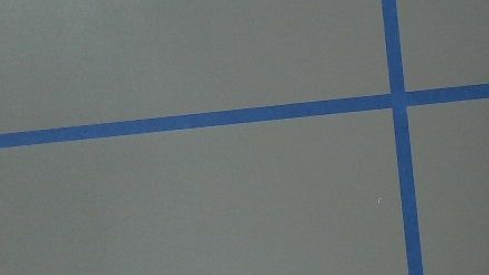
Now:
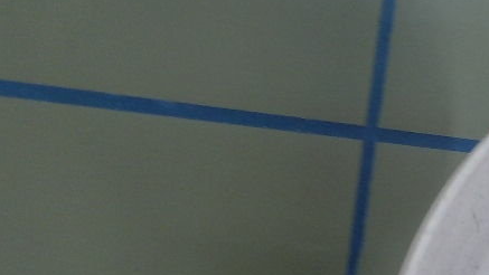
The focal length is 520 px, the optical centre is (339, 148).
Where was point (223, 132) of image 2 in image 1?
out of view
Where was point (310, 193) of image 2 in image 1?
out of view
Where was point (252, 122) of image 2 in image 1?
out of view
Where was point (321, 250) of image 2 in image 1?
out of view
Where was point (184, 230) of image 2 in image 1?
out of view
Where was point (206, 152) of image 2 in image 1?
out of view
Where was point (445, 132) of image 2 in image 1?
out of view
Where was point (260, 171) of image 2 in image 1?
out of view
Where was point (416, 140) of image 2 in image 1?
out of view
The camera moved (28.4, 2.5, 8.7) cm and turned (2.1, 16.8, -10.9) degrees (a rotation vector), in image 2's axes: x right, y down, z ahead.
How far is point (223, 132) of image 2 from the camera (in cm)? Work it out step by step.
Same point in image 1: out of view, so can't triangulate
Depth ~ 32.7 cm
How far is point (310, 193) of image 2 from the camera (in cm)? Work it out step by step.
Same point in image 1: out of view, so can't triangulate
Depth ~ 33.8 cm
